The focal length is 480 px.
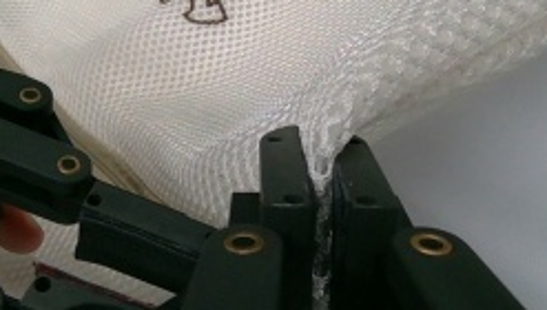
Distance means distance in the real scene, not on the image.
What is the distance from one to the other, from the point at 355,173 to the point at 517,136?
11.8 centimetres

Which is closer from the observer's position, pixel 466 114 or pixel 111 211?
pixel 111 211

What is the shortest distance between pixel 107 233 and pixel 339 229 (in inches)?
1.76

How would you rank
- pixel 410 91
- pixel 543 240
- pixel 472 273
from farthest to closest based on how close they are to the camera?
1. pixel 543 240
2. pixel 410 91
3. pixel 472 273

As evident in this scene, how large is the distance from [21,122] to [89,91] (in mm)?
155

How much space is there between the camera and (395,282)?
0.069 meters

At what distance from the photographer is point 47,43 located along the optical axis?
0.955ft

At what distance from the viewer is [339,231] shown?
0.273 feet

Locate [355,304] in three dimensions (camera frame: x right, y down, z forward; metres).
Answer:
(0.014, 0.026, 0.083)

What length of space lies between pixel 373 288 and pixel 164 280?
4.1 cm

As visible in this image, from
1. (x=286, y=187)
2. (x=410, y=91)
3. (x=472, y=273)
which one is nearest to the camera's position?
(x=472, y=273)

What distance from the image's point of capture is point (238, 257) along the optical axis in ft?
0.226

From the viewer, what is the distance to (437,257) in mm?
67

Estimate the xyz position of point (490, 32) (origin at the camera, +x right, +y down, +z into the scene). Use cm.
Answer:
(5.0, -2.9, 11.2)

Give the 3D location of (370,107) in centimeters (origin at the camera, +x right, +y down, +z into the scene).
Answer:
(2.3, -1.1, 11.6)

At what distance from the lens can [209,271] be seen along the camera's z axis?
67 millimetres

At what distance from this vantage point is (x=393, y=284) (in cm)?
7.0

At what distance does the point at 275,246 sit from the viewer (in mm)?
71

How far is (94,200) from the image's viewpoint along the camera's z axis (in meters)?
0.096

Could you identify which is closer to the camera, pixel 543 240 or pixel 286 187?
pixel 286 187

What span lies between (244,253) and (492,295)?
3.3cm

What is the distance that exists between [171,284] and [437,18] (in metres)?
0.087

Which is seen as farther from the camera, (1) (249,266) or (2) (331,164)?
(2) (331,164)
